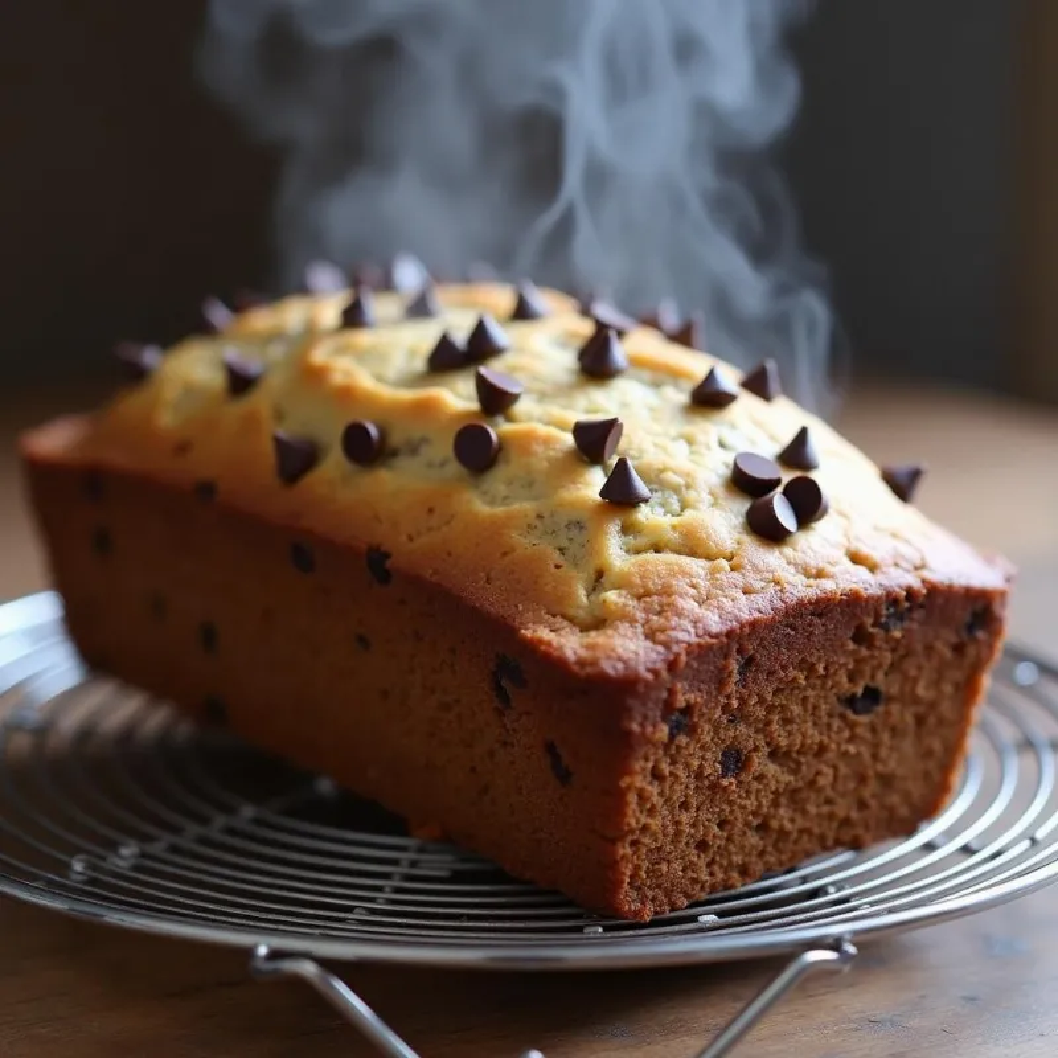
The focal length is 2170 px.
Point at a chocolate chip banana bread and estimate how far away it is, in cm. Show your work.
Location: (525, 582)
Edges: (23, 443), (968, 708)
Size in the image = sqrt((968 - 23)^2 + (708 - 443)^2) = 981 px
Physical size ≈ 19.5 cm
Distance from the camera = focal length * physical size / size in the image = 2170 * 19.5 / 981 = 43.1 cm
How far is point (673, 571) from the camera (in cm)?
39.9
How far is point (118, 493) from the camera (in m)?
0.496
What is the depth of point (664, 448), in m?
0.428
